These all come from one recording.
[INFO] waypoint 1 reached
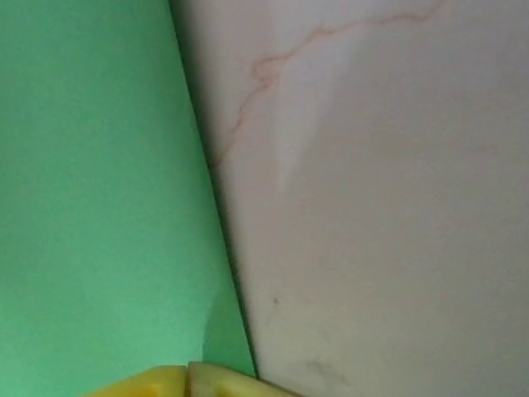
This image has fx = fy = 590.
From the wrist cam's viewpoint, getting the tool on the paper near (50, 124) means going up.
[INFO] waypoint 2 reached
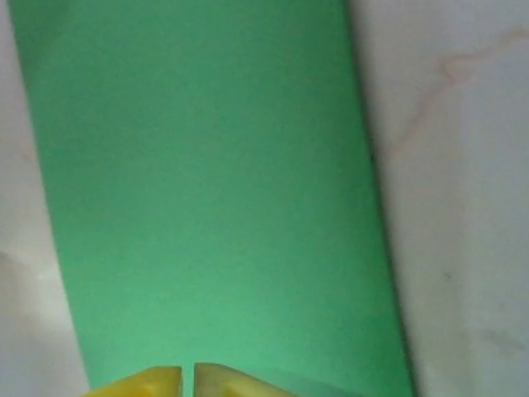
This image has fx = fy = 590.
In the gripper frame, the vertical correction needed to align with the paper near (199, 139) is 0.027 m up.
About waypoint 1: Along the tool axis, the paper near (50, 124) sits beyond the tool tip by 0.035 m.
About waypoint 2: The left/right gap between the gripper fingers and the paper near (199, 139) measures 0.002 m to the right.
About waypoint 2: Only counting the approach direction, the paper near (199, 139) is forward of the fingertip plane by 0.041 m.
